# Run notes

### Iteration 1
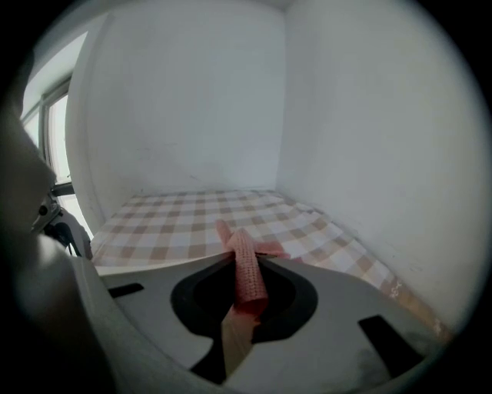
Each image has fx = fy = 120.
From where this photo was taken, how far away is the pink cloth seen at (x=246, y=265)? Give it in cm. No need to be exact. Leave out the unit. 8

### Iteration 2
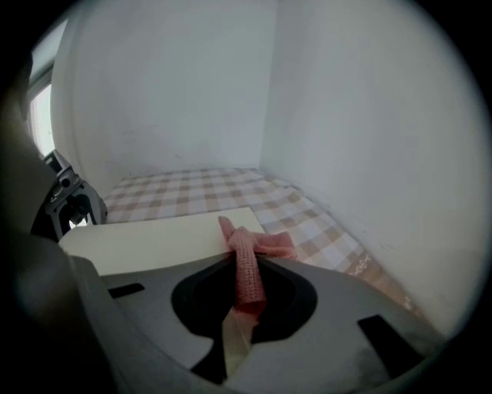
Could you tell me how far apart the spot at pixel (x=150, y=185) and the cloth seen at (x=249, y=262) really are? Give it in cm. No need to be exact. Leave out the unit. 43
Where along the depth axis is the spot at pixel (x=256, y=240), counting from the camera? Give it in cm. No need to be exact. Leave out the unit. 11
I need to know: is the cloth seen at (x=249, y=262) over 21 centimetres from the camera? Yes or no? No
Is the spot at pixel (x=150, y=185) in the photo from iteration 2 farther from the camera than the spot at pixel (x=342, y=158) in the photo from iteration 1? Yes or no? Yes

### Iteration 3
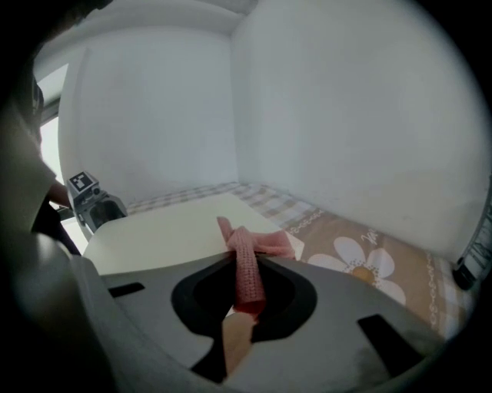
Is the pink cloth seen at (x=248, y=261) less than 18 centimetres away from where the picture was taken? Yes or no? Yes
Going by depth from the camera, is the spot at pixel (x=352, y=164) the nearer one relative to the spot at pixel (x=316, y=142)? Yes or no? Yes
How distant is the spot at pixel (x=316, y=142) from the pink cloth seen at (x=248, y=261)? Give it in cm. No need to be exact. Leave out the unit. 37
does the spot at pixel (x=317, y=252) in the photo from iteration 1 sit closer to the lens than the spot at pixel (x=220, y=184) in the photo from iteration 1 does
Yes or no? Yes
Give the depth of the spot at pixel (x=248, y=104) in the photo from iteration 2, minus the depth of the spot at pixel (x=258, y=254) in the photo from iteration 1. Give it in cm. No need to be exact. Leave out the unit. 36
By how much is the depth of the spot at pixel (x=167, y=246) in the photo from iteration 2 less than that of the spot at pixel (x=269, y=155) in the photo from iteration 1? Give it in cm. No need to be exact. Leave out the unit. 43
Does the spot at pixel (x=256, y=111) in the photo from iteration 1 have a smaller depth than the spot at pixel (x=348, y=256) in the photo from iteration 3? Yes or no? No
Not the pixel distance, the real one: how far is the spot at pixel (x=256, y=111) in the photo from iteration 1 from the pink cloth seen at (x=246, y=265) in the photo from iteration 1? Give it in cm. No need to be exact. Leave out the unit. 56
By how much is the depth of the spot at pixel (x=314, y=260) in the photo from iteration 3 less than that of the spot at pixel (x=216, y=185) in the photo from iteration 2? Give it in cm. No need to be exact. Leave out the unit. 21
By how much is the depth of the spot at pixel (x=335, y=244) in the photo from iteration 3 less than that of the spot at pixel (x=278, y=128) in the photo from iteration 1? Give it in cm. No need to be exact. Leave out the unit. 32
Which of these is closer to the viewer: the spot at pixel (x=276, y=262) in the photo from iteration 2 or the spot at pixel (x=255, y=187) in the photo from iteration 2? spot at pixel (x=276, y=262) in the photo from iteration 2
